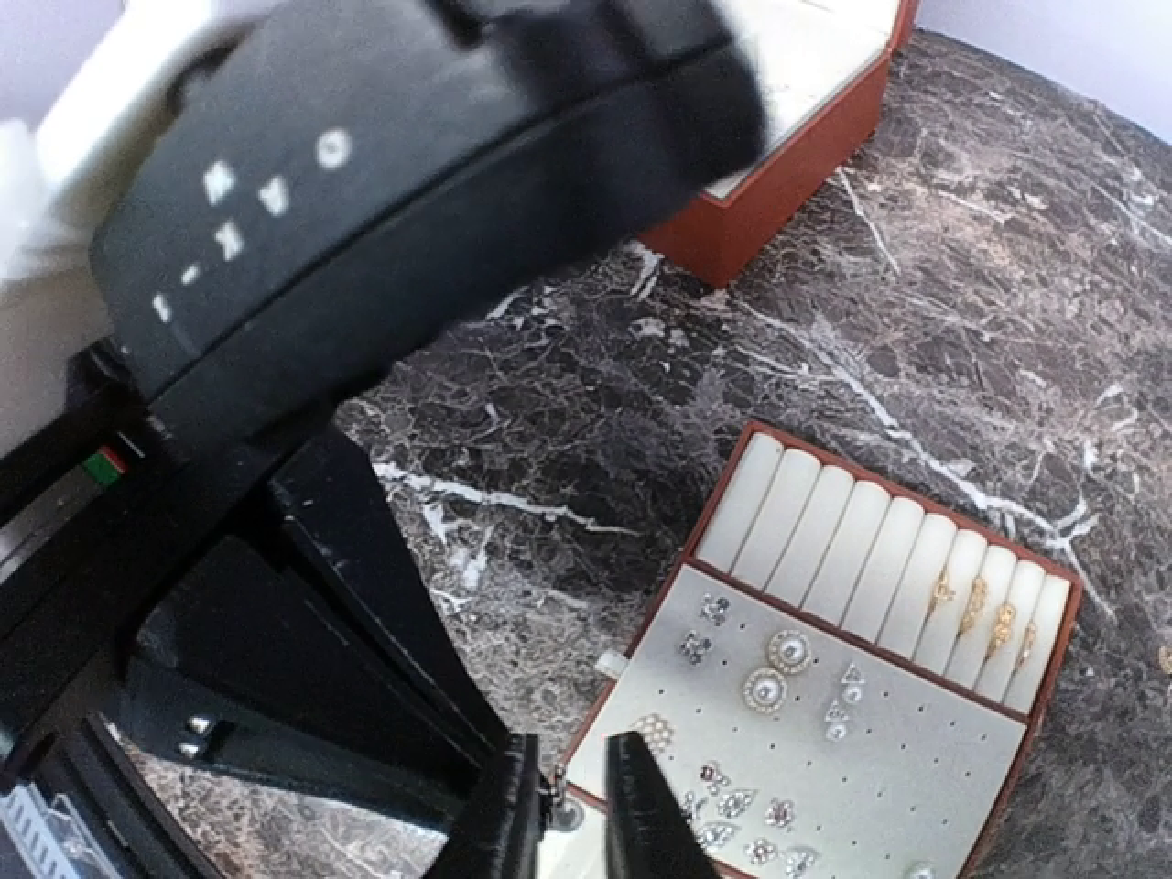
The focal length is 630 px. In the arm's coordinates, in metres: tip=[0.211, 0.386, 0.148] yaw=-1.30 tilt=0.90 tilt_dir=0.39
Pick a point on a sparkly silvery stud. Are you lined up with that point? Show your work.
Sparkly silvery stud: pixel (693, 649)
Spot straight below the gripper: (625, 736)
Error right in the picture: about 0.026 m
Error up in the picture: about 0.030 m
Picture right, in the arm's axes = (cos(yaw), sin(yaw)) = (cos(-1.30), sin(-1.30)) = (0.267, -0.964)
Picture up, in the arm's axes = (-sin(yaw), cos(yaw)) = (0.964, 0.267)
Move = error right * picture right + error up * picture up = 0.026 * (0.267, -0.964) + 0.030 * (0.964, 0.267) = (0.036, -0.017) m
New position = tip + move = (0.211, 0.386) + (0.036, -0.017) = (0.247, 0.369) m
Distance to move = sqrt(0.036^2 + (-0.017)^2) = 0.040 m
Lined up (within 0.02 m)? 0.040 >= 0.02, so no
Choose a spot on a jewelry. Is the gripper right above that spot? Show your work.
Jewelry: pixel (762, 691)
Spot straight below the gripper: (625, 736)
Error right in the picture: about 0.049 m
Error up in the picture: about 0.015 m
Picture right, in the arm's axes = (cos(yaw), sin(yaw)) = (cos(-1.30), sin(-1.30)) = (0.267, -0.964)
Picture up, in the arm's axes = (-sin(yaw), cos(yaw)) = (0.964, 0.267)
Move = error right * picture right + error up * picture up = 0.049 * (0.267, -0.964) + 0.015 * (0.964, 0.267) = (0.028, -0.043) m
New position = tip + move = (0.211, 0.386) + (0.028, -0.043) = (0.239, 0.343) m
Distance to move = sqrt(0.028^2 + (-0.043)^2) = 0.051 m
Lined up (within 0.02 m)? 0.051 >= 0.02, so no
